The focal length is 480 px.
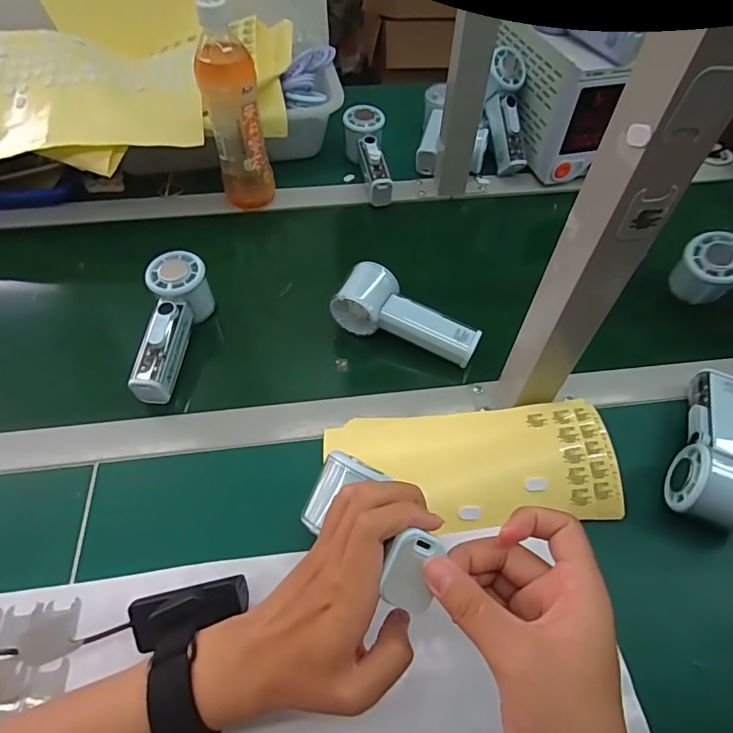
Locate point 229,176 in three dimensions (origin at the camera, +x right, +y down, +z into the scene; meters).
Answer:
(-0.169, -0.234, 0.591)

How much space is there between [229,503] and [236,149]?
1.311 ft

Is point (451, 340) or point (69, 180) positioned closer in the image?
point (451, 340)

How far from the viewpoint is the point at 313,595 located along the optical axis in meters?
0.253

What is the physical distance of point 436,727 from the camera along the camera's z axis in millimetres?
301

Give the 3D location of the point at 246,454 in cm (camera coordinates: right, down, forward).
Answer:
(-10.8, 7.9, 42.9)

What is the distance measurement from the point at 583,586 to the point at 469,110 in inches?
20.52

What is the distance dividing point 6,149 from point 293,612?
58.4 centimetres

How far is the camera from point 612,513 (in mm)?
388

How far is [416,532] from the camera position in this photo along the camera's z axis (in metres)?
0.250

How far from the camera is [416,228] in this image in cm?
75.6

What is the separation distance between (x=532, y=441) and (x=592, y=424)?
2.24 inches

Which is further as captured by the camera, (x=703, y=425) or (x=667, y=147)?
(x=703, y=425)

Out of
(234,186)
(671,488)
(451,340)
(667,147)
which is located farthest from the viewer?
(234,186)

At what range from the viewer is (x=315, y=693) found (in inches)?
9.50

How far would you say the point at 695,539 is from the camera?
1.375 feet

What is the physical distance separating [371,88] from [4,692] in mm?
1010

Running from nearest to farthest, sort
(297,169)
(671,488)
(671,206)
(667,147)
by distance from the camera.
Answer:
(667,147) < (671,206) < (671,488) < (297,169)

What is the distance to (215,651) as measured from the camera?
26.5 cm

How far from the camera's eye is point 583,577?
226mm

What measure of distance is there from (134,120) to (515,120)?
1.597ft

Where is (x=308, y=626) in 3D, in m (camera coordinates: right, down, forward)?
(-0.030, 0.135, 0.247)

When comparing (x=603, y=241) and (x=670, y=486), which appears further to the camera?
(x=670, y=486)
